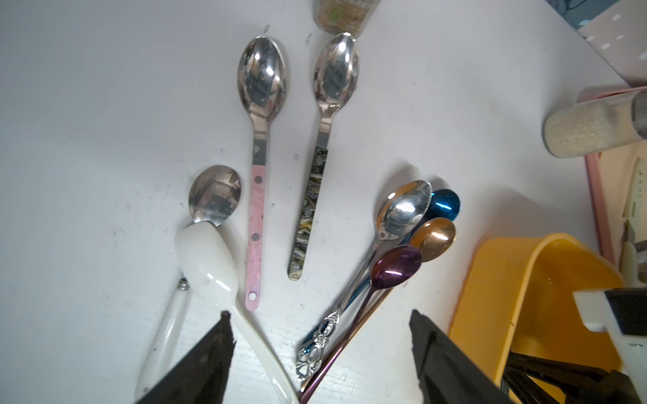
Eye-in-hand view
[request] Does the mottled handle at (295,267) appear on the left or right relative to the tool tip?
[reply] left
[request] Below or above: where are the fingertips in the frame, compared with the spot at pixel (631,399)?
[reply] above
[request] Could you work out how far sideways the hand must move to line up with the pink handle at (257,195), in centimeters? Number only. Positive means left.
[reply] +5.7
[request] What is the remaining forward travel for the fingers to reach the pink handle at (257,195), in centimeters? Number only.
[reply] 11.6
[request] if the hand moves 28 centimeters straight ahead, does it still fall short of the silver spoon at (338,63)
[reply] no
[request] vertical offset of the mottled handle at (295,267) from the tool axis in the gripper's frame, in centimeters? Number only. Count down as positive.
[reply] +5.5
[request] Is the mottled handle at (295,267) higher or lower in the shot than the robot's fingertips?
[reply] higher
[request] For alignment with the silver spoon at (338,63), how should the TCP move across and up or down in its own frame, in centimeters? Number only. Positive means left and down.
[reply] (-1.4, -9.7)
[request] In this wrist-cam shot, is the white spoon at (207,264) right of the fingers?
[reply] no
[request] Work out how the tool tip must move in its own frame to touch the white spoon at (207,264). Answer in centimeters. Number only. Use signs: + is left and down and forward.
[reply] (+8.7, +3.2, +7.1)
